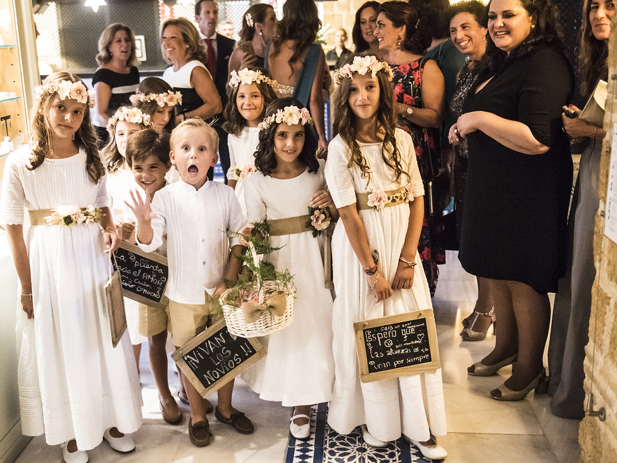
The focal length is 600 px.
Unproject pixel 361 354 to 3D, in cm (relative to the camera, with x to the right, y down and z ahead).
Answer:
(22, 51, 250)

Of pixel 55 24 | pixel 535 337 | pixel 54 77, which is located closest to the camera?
pixel 54 77

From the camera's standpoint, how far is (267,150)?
2.65m

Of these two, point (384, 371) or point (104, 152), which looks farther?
point (104, 152)

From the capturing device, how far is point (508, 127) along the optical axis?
8.53 feet

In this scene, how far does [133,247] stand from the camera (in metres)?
2.66

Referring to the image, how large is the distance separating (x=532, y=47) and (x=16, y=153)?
2217mm

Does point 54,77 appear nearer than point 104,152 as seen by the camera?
Yes

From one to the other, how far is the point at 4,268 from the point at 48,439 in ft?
2.54

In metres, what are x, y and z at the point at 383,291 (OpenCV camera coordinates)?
(0.32, 0.25, 2.51)

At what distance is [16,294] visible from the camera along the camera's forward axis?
277cm

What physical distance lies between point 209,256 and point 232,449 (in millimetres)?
880

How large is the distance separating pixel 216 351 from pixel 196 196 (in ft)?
2.23

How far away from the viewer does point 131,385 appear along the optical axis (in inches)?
105

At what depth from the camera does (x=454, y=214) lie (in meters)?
3.94

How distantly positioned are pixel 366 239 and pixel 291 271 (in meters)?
0.38

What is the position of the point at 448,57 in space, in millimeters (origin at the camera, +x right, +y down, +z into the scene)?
(897, -1115, 3847)

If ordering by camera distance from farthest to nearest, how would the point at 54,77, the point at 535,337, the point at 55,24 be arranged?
1. the point at 55,24
2. the point at 535,337
3. the point at 54,77

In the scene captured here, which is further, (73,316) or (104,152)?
(104,152)

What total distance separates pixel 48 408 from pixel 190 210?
1020 mm

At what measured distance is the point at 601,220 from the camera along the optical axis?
1895 mm

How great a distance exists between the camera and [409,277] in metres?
2.54

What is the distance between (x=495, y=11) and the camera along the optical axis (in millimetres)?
2653
